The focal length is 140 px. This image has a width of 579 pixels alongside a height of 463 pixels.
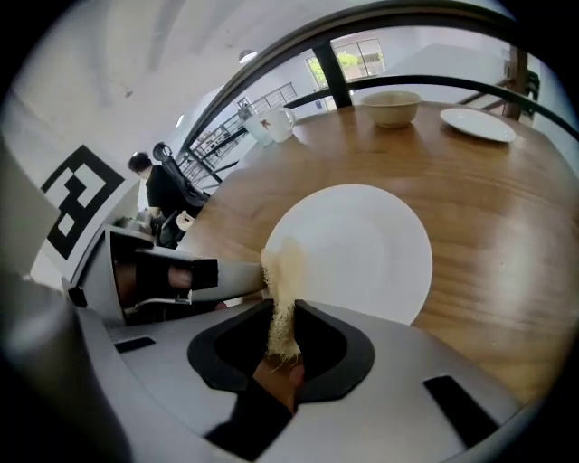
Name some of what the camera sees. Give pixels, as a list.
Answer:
- sponge (281,271)

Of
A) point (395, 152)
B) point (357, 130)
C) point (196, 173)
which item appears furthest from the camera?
point (196, 173)

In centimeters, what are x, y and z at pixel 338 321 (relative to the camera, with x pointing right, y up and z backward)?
(2.8, -4.9, -6.6)

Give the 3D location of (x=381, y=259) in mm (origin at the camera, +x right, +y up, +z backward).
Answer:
(77, -21, -100)

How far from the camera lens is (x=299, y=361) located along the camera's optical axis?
0.10 meters

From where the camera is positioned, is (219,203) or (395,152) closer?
(395,152)

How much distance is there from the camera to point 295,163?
251mm

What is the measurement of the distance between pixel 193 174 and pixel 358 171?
480.0 cm

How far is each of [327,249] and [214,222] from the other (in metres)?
0.26

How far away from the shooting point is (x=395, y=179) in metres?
0.13

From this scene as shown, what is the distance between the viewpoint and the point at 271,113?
10.89 inches

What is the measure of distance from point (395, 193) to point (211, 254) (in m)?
0.29

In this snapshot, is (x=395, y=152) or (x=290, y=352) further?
(x=395, y=152)

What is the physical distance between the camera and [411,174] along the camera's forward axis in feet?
0.40

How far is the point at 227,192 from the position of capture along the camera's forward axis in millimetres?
351

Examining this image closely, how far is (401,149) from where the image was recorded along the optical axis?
145mm

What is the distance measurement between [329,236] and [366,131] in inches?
9.05

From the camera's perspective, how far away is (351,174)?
166 mm
